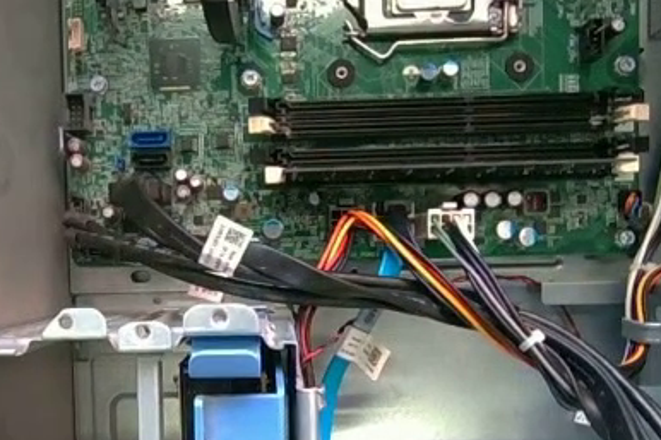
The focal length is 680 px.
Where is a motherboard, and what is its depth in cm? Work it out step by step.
Location: (293, 57)
Edges: (65, 73), (637, 73)
Span in the image = 637 − 65 = 572 px
Real span ≈ 24.3 cm
Depth = focal length × real span ÷ span in the image = 680 × 24.3 ÷ 572 = 28.9 cm
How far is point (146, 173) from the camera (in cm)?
29.1
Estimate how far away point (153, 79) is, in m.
0.291
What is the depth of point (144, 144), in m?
0.289
